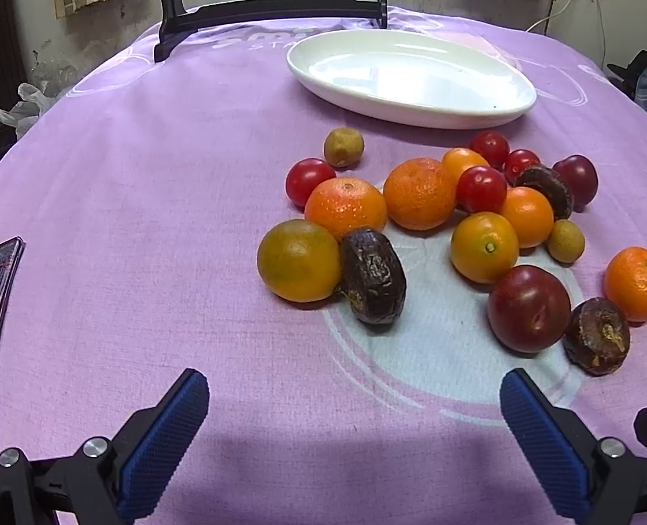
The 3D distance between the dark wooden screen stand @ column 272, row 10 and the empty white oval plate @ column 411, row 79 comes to 29.6 centimeters.
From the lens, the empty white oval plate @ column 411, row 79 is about 33.8 centimeters away.
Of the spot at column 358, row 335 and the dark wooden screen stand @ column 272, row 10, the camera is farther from the dark wooden screen stand @ column 272, row 10.
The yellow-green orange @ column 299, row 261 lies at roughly 15.4 centimeters from the camera.
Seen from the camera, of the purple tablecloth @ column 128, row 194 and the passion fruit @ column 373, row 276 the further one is the purple tablecloth.
